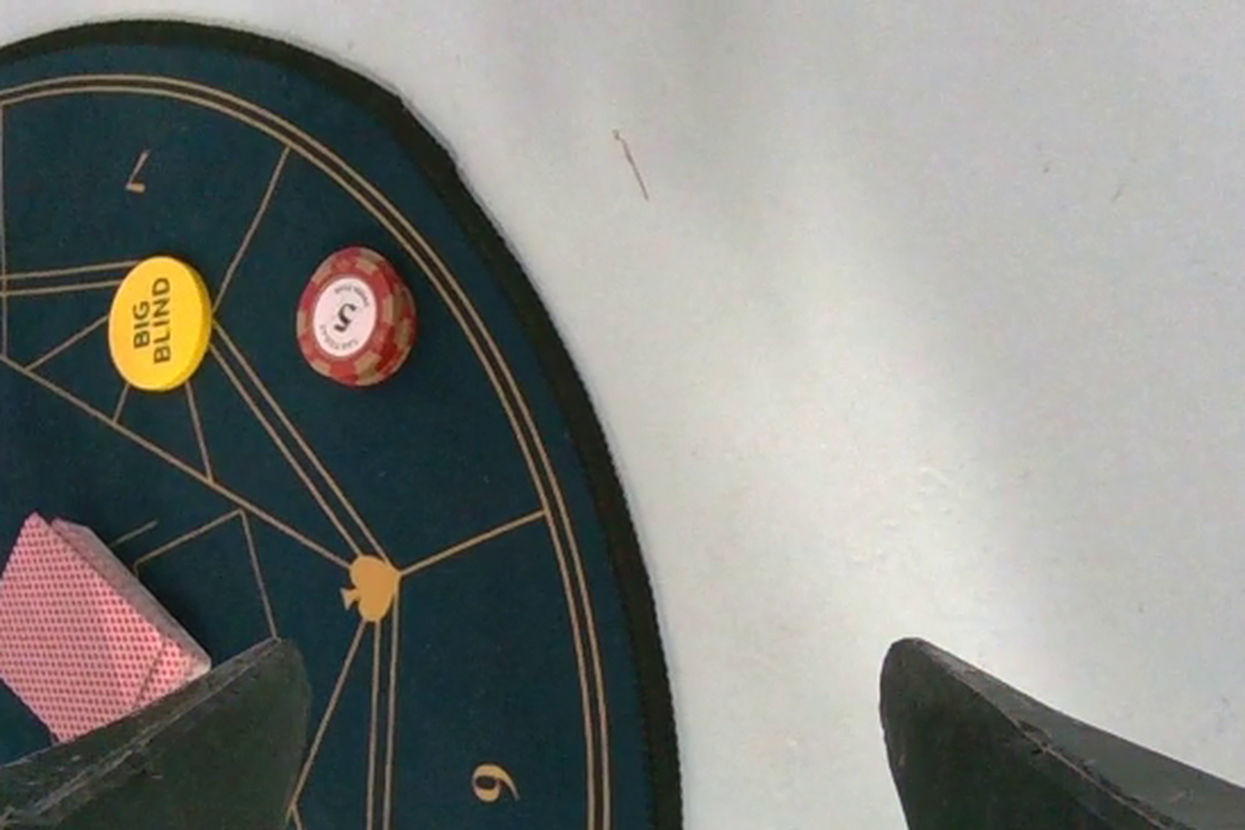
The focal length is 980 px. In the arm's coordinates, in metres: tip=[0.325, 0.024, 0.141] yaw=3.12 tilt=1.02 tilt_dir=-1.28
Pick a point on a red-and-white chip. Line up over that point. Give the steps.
Red-and-white chip: at (354, 307)
Spot straight below the gripper: (811, 634)
Error right in the picture ≈ -0.140 m
Error up in the picture ≈ 0.105 m
Picture right, in the arm's axes = (cos(yaw), sin(yaw)) = (cos(3.12), sin(3.12)) = (-1.000, 0.022)
Picture up, in the arm's axes = (-sin(yaw), cos(yaw)) = (-0.022, -1.000)
Move = error right × picture right + error up × picture up = -0.140 × (-1.000, 0.022) + 0.105 × (-0.022, -1.000) = (0.138, -0.108) m
Target = tip + move = (0.325, 0.024) + (0.138, -0.108) = (0.463, -0.084) m
Length of the move = √(0.138² + (-0.108)²) = 0.175 m
Already lined up (within 0.02 m)? 0.175 ≥ 0.02, so no
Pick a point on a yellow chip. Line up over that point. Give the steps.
Yellow chip: at (162, 307)
Spot straight below the gripper: (811, 634)
Error right in the picture ≈ -0.238 m
Error up in the picture ≈ 0.122 m
Picture right, in the arm's axes = (cos(yaw), sin(yaw)) = (cos(3.12), sin(3.12)) = (-1.000, 0.022)
Picture up, in the arm's axes = (-sin(yaw), cos(yaw)) = (-0.022, -1.000)
Move = error right × picture right + error up × picture up = -0.238 × (-1.000, 0.022) + 0.122 × (-0.022, -1.000) = (0.235, -0.127) m
Target = tip + move = (0.325, 0.024) + (0.235, -0.127) = (0.560, -0.103) m
Length of the move = √(0.235² + (-0.127)²) = 0.267 m
Already lined up (within 0.02 m)? 0.267 ≥ 0.02, so no
